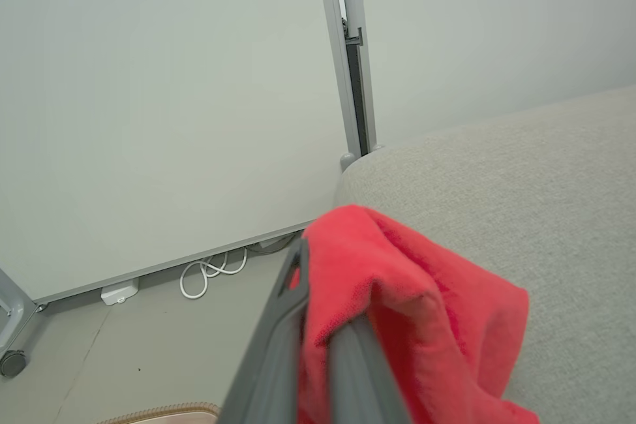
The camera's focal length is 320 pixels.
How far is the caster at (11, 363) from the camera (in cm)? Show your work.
True size ≈ 7.1 cm
Edges: (3, 376), (21, 350)
Apparent size = √((21 - 3)² + (376 - 350)²) = 32 px
Depth = focal length · true size / apparent size = 320 · 7.1 / 32 = 71.0 cm
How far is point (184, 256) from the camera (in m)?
0.876
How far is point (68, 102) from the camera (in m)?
0.622
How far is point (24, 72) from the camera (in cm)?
57.9
